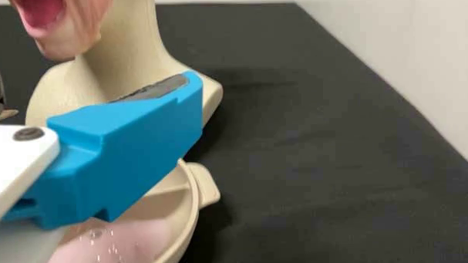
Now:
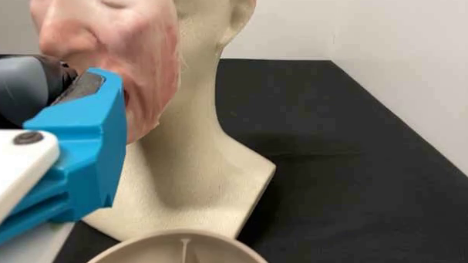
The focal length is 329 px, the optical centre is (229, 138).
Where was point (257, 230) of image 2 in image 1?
[207, 144]
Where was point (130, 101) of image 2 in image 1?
[68, 7]
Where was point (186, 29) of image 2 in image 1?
out of view
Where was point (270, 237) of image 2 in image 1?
[218, 148]
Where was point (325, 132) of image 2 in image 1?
[280, 65]
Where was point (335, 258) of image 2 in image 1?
[273, 161]
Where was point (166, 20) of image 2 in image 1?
out of view
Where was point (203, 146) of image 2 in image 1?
[149, 64]
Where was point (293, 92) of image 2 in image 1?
[254, 31]
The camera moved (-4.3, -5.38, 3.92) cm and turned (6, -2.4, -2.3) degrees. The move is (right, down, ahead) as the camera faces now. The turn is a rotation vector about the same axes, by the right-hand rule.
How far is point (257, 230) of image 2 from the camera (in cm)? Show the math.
Match in image 1: (207, 144)
Lens distortion: small
Corrected for the turn = (207, 144) rotated by (-6, 2.4, 2.3) degrees = (220, 178)
Disparity in y = 178 - 230 = -52 px
Pixels from centre = 178 - 138 = 40 px
Depth = (focal length * move down - pixels from centre * move ahead) / disparity = (329 * (-5.38) - 40 * 3.92) / (-52) = (-1770.02 - 156.8) / (-52) = -1926.82 / (-52) = 37.1 cm
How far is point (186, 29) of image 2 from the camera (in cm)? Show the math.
Match in image 1: out of view, so can't triangulate
Estimated depth ≈ 25.7 cm
